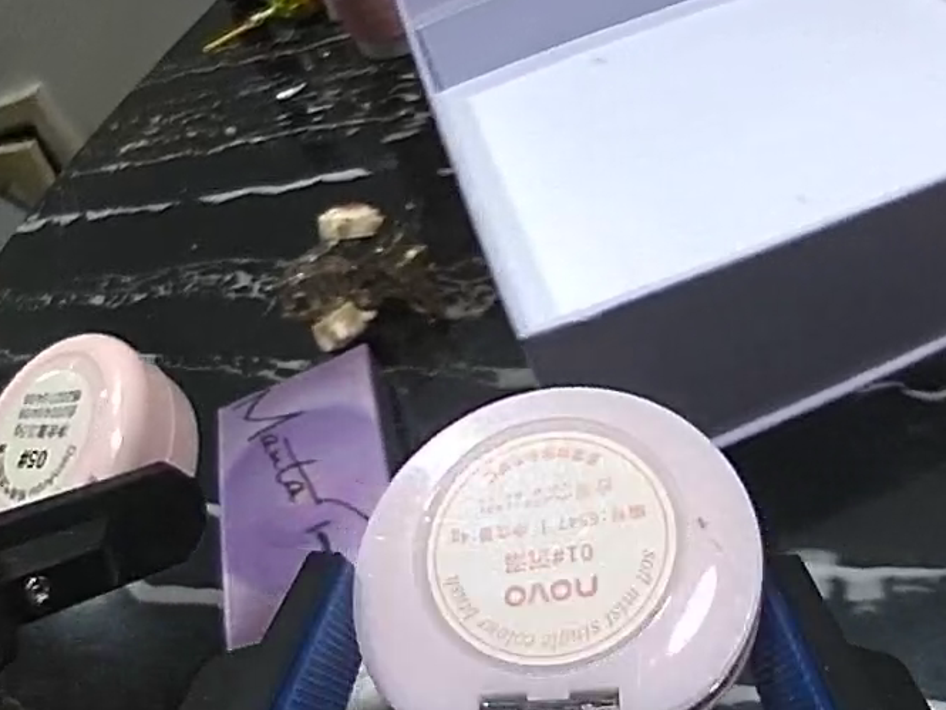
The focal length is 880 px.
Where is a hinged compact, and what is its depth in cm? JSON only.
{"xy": [559, 576], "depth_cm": 11.0}
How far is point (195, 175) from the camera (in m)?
0.39
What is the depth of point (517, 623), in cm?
10.7
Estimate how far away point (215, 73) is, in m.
0.47
